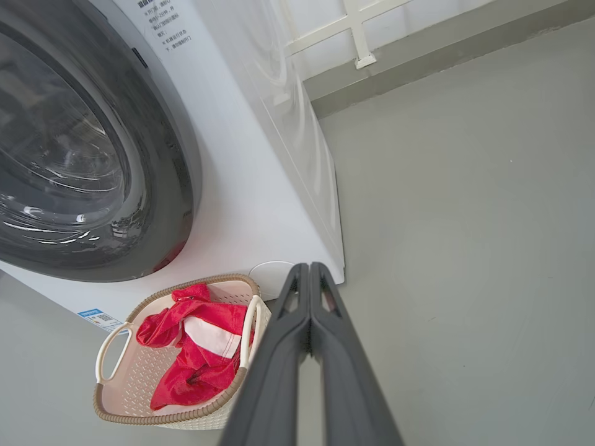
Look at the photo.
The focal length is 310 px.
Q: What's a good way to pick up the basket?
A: Lift it by its handles and keep it level so nothing falls out.
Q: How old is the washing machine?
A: I can't tell the washing machine's age from this photo.
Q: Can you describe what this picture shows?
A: A gripper points down at a grey floor beside a white front-loading washing machine, with a basket holding red and white fabric next to it.
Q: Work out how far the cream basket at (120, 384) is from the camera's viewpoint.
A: Approximately 20.0 inches.
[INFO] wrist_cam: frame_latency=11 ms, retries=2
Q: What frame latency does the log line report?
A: The log line reports a frame latency of 11 ms.
